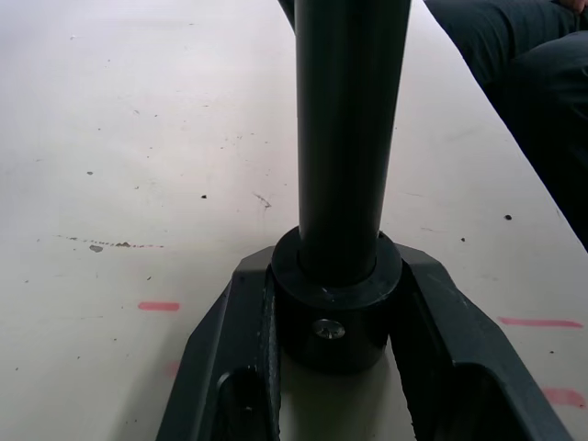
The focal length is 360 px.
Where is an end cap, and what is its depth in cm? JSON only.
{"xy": [332, 309], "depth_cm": 6.8}
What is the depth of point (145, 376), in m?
0.090
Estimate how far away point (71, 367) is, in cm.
9.1
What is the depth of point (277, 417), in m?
0.068
